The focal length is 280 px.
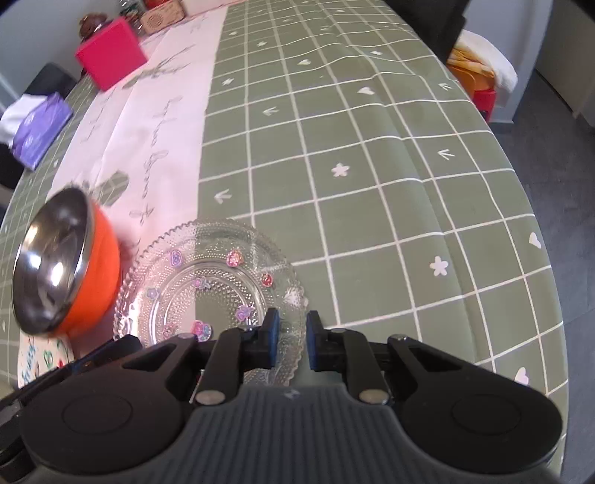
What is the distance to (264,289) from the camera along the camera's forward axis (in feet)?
0.585

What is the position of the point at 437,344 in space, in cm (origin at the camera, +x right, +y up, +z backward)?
(9.3, -6.0, -15.5)

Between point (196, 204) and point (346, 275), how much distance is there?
0.455 feet

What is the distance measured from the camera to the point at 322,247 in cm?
19.4

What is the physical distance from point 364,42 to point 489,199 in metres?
0.275

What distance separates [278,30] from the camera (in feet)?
1.156

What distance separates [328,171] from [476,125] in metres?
0.167

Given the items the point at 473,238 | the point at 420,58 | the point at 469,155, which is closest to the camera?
the point at 473,238

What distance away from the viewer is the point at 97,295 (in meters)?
0.168

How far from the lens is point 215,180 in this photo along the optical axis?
236 millimetres

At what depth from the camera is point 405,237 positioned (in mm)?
185

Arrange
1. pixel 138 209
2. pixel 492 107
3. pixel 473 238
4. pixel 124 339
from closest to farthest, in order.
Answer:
pixel 124 339, pixel 473 238, pixel 138 209, pixel 492 107

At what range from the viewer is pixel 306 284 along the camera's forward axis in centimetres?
18.5

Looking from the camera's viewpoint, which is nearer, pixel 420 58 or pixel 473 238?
pixel 473 238

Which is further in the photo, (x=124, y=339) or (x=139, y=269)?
(x=139, y=269)

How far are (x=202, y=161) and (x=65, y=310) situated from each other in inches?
7.09

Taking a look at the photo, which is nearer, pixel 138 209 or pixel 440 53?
pixel 138 209

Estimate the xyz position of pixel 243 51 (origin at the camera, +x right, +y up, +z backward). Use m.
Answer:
(-0.075, 0.300, -0.336)

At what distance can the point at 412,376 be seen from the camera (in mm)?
62

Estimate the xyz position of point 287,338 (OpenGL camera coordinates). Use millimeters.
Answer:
(-3, -51, -156)

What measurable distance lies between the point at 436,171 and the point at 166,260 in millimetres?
223

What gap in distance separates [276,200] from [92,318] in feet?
0.584

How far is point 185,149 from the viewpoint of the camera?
0.262 meters
